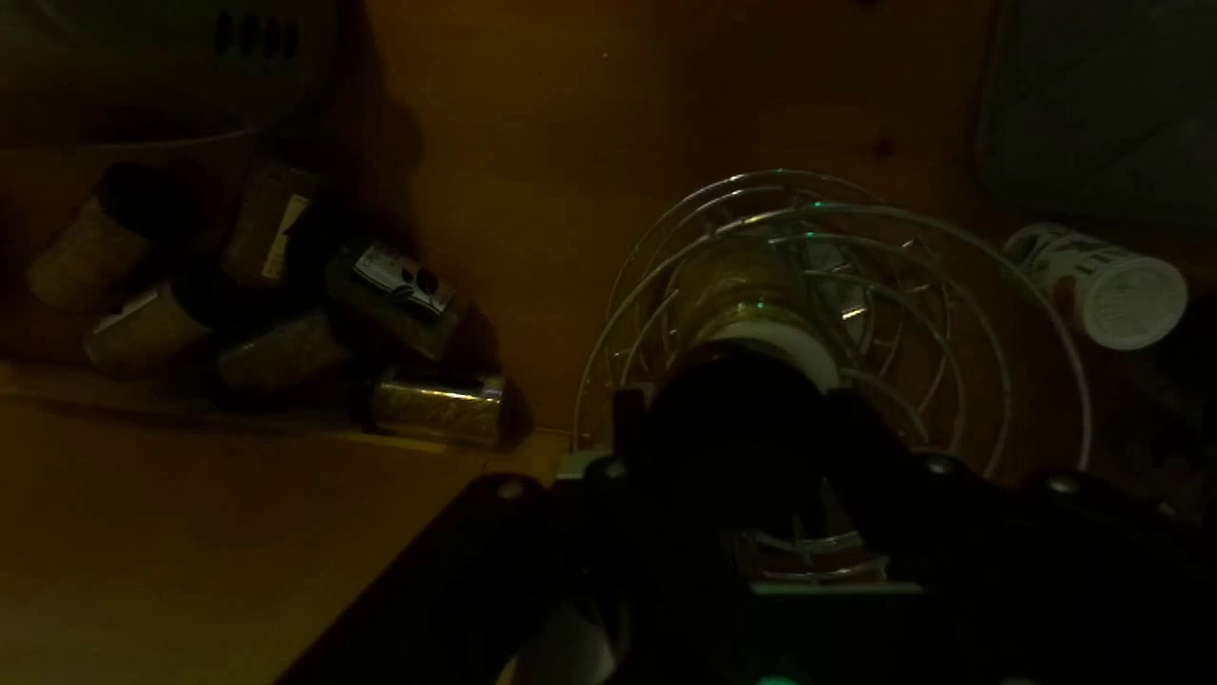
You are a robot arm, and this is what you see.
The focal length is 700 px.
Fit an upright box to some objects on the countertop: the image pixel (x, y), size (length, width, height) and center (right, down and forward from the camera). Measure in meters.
- white plastic container: [1119, 298], [0.039, 0.039, 0.096], [0.224, -0.033, 0.336] m

